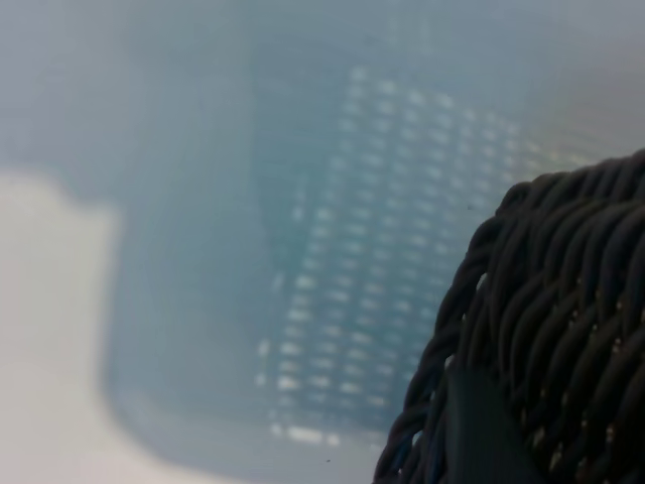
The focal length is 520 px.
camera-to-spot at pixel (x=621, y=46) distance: 14.8 cm.
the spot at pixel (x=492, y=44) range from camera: 13.3 cm.
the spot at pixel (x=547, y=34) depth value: 13.8 cm.
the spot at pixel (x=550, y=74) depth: 14.2 cm.
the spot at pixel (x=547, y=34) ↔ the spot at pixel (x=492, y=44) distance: 1.7 cm.
